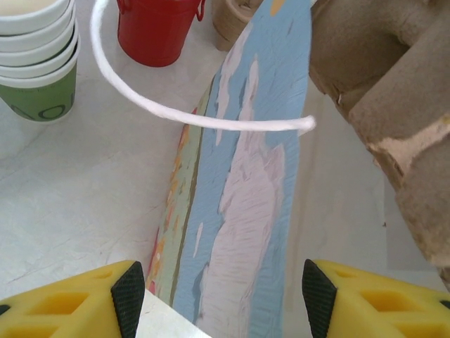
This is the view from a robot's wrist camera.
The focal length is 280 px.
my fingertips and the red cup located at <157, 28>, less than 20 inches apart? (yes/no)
Yes
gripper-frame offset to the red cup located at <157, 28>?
3.0 inches to the left, 3.2 inches up, 11.6 inches forward
